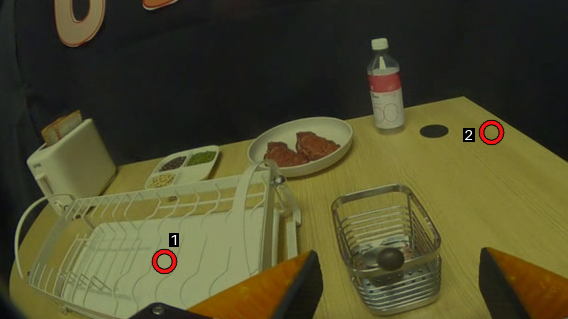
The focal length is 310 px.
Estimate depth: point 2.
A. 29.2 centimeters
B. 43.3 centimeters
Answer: B.
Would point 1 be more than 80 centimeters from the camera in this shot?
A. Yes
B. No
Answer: B.
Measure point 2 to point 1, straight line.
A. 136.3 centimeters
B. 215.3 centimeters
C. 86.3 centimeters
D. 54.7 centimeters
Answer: D.
